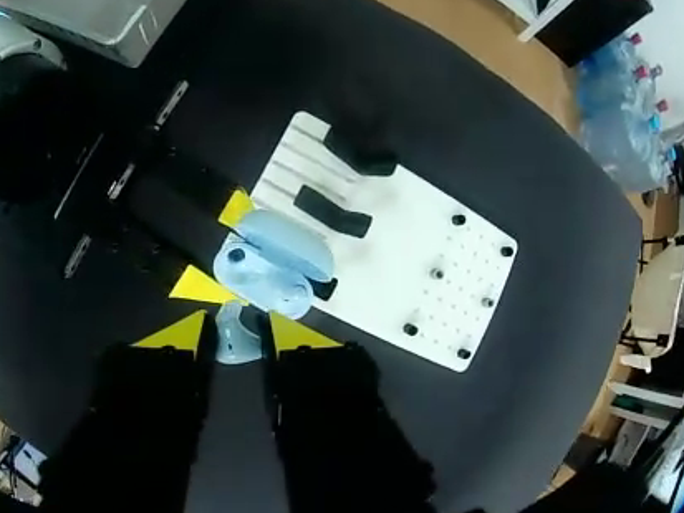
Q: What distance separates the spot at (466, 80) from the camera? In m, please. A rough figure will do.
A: about 0.37 metres
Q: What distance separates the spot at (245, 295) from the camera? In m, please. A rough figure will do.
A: about 0.16 metres
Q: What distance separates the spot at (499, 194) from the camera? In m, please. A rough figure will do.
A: about 0.38 metres
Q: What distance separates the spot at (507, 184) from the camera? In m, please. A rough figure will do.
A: about 0.39 metres
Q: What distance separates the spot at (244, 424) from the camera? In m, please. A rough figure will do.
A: about 0.31 metres
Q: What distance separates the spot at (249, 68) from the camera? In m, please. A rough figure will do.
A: about 0.30 metres
